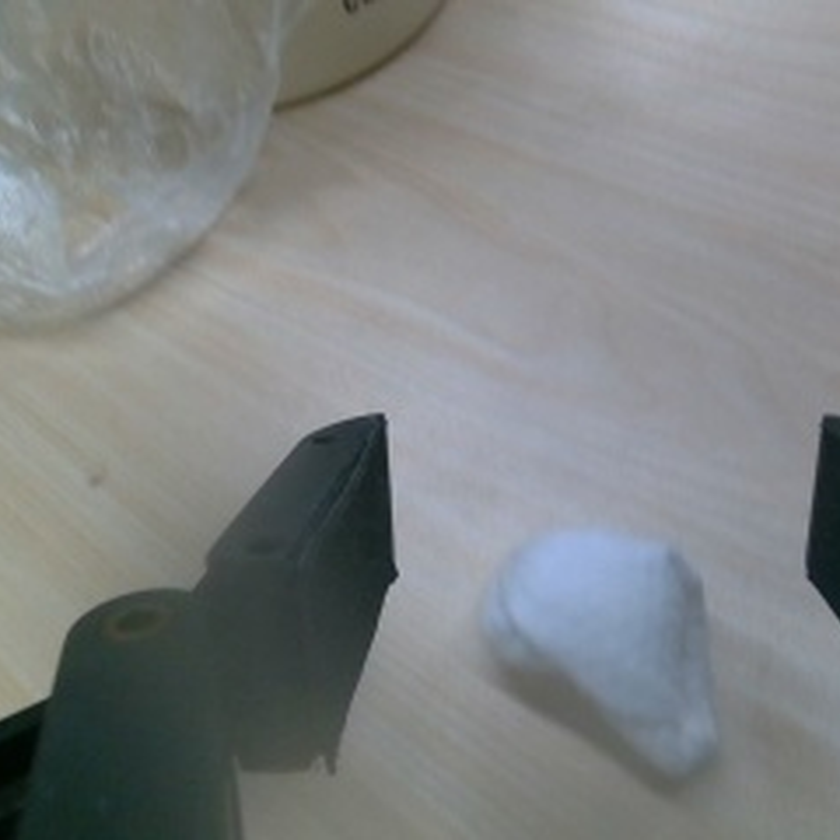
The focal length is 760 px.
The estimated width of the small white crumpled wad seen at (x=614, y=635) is 4.3 centimetres.
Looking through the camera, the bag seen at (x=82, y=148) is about 24.0 centimetres away.
